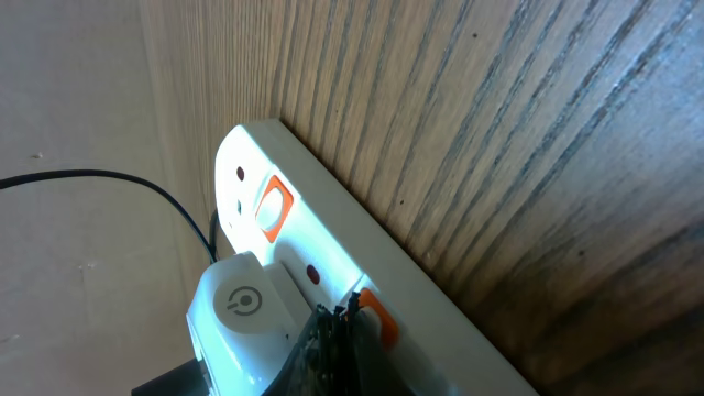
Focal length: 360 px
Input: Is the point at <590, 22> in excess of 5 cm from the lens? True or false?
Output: True
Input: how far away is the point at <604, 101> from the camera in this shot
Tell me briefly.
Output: The distance between the lens and the point at <604, 101> is 6.3 cm.
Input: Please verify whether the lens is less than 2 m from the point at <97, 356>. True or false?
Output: True
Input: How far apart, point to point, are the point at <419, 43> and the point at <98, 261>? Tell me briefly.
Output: distance from the point at <419, 43> to the point at <98, 261> is roughly 55.8 cm
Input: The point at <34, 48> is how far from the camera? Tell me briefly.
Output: The point at <34, 48> has a depth from the camera of 30.4 cm.
